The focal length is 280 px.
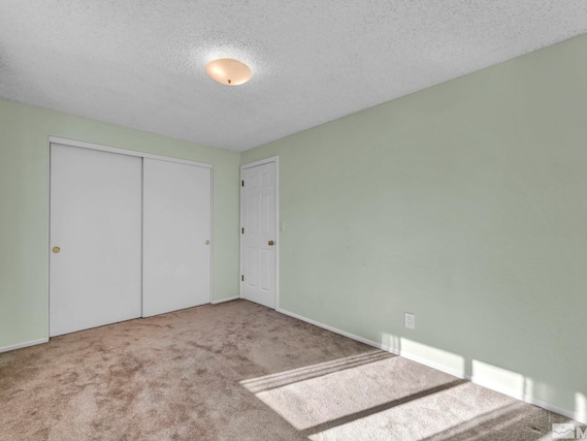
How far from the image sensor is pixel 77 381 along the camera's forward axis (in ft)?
6.71

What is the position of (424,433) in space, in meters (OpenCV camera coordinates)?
(0.76, 1.23, 1.62)

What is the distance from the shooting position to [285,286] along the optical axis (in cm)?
368

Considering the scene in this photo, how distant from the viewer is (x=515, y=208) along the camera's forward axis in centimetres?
199

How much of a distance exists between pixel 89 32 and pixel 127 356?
253 centimetres

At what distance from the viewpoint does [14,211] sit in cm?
258

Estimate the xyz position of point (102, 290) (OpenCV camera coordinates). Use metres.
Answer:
(-2.25, 0.82, 3.17)

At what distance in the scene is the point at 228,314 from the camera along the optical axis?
361 centimetres

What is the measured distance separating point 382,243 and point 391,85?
4.64ft

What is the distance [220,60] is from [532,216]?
2.40m

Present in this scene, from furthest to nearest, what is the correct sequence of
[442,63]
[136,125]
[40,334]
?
[136,125]
[40,334]
[442,63]

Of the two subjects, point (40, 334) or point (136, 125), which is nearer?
point (40, 334)

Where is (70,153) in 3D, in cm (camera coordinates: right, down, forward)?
(-247, -74, 297)

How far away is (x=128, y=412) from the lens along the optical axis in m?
1.72

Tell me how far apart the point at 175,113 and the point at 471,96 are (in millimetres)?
2749

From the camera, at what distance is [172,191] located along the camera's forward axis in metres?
3.75

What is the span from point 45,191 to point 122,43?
193 cm

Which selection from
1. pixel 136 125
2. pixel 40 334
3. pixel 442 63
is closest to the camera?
pixel 442 63

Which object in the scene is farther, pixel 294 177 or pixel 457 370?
pixel 294 177

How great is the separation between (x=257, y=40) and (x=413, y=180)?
169 cm

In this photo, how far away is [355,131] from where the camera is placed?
2943 mm

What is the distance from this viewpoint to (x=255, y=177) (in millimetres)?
4189
